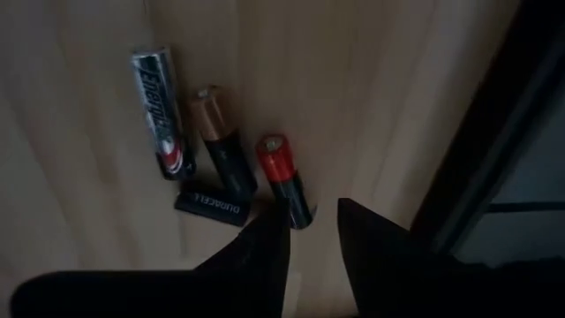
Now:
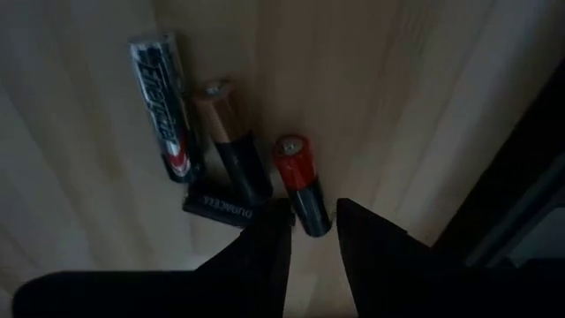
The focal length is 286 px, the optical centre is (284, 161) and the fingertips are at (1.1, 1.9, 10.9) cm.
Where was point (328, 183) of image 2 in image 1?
[307, 176]
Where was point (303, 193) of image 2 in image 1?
[285, 186]
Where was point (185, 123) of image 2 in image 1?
[179, 125]
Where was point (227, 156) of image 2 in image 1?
[216, 153]
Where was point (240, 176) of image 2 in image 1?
[228, 171]
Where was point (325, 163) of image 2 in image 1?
[303, 159]
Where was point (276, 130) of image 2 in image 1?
[258, 130]
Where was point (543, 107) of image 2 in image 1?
[481, 104]
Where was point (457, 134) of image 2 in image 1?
[415, 130]
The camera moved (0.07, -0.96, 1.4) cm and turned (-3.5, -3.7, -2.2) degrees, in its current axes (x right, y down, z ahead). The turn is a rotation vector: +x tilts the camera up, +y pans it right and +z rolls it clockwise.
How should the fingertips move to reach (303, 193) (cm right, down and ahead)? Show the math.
In image 1: (285, 186)
Lens distortion: small
With the camera's turn undone = (285, 186) rotated by (3.5, 3.7, 2.2) degrees = (303, 169)
Disparity in y = 169 − 193 = -24 px
Pixels from centre = 169 − 161 = 8 px
Depth = (focal length × move down − pixels from centre × move ahead) ÷ disparity = (286 × (-0.96) − 8 × 1.4) ÷ (-24) = (-274.56 − 11.2) ÷ (-24) = -285.76 ÷ (-24) = 11.9 cm
Right of the camera = (x − centre x) × depth ÷ focal length = (303 − 284) × 11.9 ÷ 286 = 0.8 cm
Down from the camera = (y − centre y) × depth ÷ focal length = (193 − 161) × 11.9 ÷ 286 = 1.3 cm
Offset = (right, down, depth) − fingertips = (0.8, 1.3, 11.9) − (1.1, 1.9, 10.9) = (-0.3, -0.6, 1.0) cm
Is that point where the fingertips would close? maybe
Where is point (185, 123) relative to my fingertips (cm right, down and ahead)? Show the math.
In image 1: (179, 125)
Lens distortion: small
With the camera's turn undone = (179, 125) rotated by (3.5, 3.7, 2.2) degrees = (200, 104)
Disparity in y = 104 − 123 = -19 px
Pixels from centre = 104 − 161 = -57 px
Depth = (focal length × move down − pixels from centre × move ahead) ÷ disparity = (286 × (-0.96) − (-57) × 1.4) ÷ (-19) = (-274.56 − (-79.8)) ÷ (-19) = -194.76 ÷ (-19) = 10.3 cm
Right of the camera = (x − centre x) × depth ÷ focal length = (185 − 284) × 10.3 ÷ 286 = -3.6 cm
Down from the camera = (y − centre y) × depth ÷ focal length = (123 − 161) × 10.3 ÷ 286 = -1.4 cm
Offset = (right, down, depth) − fingertips = (-3.6, -1.4, 10.3) − (1.1, 1.9, 10.9) = (-4.7, -3.3, -0.6) cm
Is that point where the fingertips would close? no
